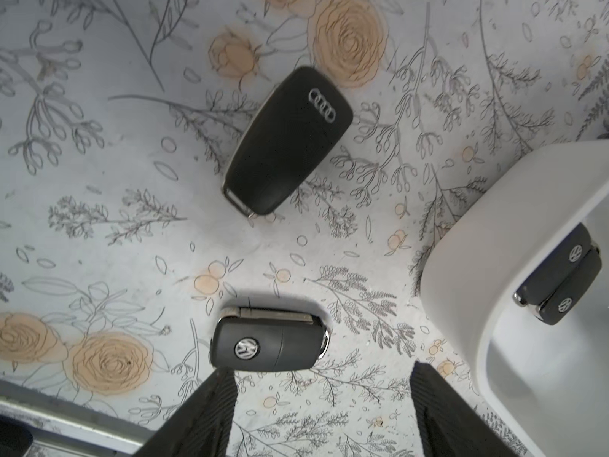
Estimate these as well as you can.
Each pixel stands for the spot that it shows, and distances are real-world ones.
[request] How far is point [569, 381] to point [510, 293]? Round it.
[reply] 25 cm.
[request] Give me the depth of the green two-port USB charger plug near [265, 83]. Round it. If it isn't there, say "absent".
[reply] absent
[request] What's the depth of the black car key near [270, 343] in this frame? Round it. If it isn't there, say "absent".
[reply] 15 cm.
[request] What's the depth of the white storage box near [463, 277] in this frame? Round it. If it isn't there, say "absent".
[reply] 13 cm.
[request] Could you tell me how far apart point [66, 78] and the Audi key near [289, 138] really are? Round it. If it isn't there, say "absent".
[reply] 9 cm.
